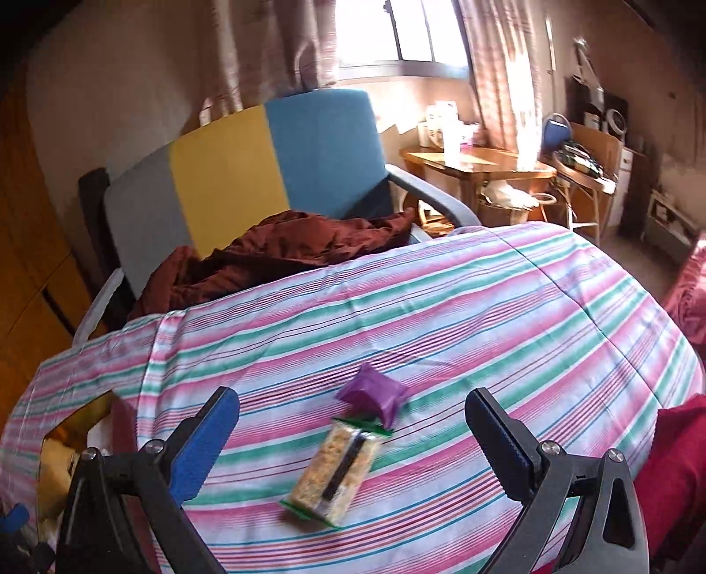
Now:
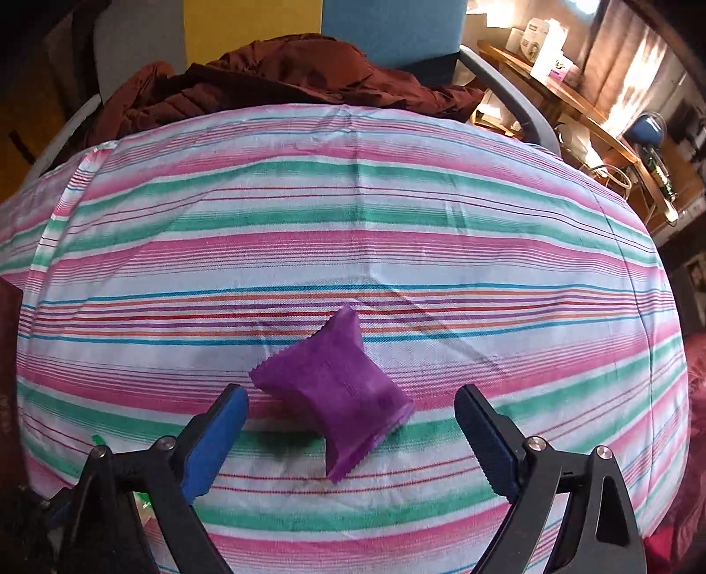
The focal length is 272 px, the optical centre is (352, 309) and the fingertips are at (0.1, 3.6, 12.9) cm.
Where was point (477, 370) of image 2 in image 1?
[439, 368]
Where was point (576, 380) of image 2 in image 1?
[510, 352]
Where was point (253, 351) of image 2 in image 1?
[331, 394]
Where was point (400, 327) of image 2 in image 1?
[394, 364]
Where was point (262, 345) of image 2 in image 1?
[334, 390]
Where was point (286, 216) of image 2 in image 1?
[325, 336]
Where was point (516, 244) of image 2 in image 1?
[445, 305]
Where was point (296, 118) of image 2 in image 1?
[308, 283]
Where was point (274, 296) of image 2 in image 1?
[332, 370]
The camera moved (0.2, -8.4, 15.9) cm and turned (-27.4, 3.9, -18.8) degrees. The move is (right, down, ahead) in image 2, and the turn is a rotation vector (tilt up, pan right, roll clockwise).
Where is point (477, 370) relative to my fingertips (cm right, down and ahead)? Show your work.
Match in image 1: (439, 368)
Lens distortion: small
Corrected for the turn = (439, 368) rotated by (27.4, -3.9, 18.8) degrees = (417, 260)
Disparity in y = 260 - 370 = -110 px
Pixels from centre = 260 - 309 = -49 px
Depth = (focal length * move down - pixels from centre * move ahead) / disparity = (272 * (-8.4) - (-49) * 15.9) / (-110) = (-2284.8 - (-779.1)) / (-110) = -1505.7 / (-110) = 13.7 cm
Right of the camera: about 7.0 cm
Down from the camera: about 3.4 cm
From the fingertips = (right, down, depth) - fingertips = (7.0, 3.4, 13.7) - (0.1, 3.6, 12.9) = (6.9, -0.2, 0.8) cm
Between the fingers? no
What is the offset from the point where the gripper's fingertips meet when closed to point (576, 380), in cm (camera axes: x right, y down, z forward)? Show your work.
Match in image 1: (510, 352)
Lens distortion: noticeable, but triangulation still works here
Corrected for the turn = (510, 352) rotated by (27.4, -3.9, 18.8) degrees = (486, 267)
Disparity in y = 267 - 380 = -113 px
Pixels from centre = 267 - 309 = -42 px
Depth = (focal length * move down - pixels from centre * move ahead) / disparity = (272 * (-8.4) - (-42) * 15.9) / (-113) = (-2284.8 - (-667.8)) / (-113) = -1617 / (-113) = 14.3 cm
Right of the camera: about 16.4 cm
Down from the camera: about 5.2 cm
From the fingertips = (right, down, depth) - fingertips = (16.4, 5.2, 14.3) - (0.1, 3.6, 12.9) = (16.3, 1.6, 1.4) cm
Between the fingers? no
